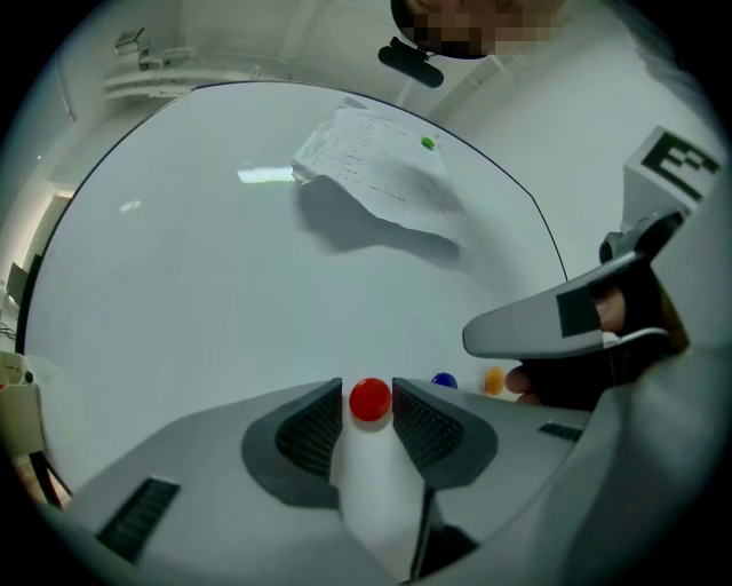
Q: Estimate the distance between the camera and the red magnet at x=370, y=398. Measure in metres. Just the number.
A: 0.107
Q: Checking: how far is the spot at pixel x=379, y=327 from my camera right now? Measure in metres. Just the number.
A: 0.131
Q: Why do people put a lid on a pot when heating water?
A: A lid keeps the heat in, so the water boils sooner.
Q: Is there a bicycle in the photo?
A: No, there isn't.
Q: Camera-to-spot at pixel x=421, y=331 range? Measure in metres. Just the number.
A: 0.142
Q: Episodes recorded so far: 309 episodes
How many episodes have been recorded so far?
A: So far, 309 episodes have been recorded.
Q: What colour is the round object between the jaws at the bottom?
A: It is red.
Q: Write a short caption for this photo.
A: Gripper at a whiteboard
